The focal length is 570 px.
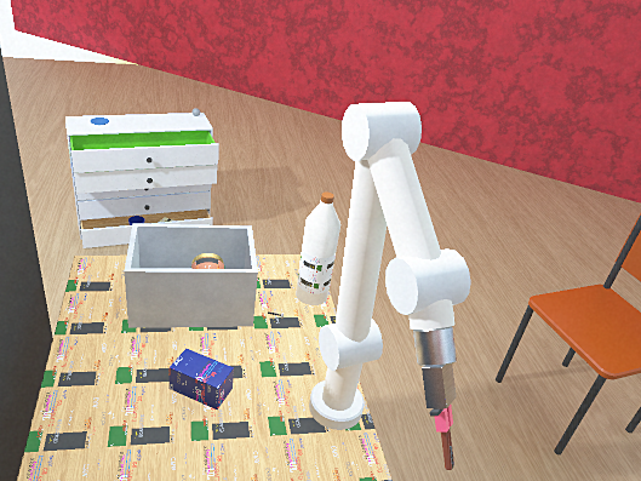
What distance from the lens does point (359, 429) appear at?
47.14 inches

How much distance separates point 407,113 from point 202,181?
2119 millimetres

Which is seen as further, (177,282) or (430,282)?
(177,282)

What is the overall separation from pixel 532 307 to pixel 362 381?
29.38 inches

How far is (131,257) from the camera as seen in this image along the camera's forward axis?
1303 millimetres

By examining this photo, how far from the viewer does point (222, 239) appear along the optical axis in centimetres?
147.6

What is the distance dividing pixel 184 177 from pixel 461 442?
175.7cm

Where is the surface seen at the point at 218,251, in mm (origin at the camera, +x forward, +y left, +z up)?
(1495, 269, -29)

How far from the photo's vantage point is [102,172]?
2657 millimetres

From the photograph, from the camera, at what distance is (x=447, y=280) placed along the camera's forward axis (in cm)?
85.3

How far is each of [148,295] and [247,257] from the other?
0.268m

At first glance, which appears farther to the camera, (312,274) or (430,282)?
(312,274)

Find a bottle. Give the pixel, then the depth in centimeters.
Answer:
(318,252), 142.1 centimeters

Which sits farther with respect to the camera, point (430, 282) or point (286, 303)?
point (286, 303)

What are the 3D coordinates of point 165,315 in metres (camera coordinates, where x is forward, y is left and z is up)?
(1.347, 0.371, -0.180)

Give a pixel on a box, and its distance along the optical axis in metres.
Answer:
(201,378), 1.165 metres

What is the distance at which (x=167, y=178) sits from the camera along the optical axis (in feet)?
9.201

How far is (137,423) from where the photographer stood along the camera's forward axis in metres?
1.130

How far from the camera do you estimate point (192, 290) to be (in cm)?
131.8
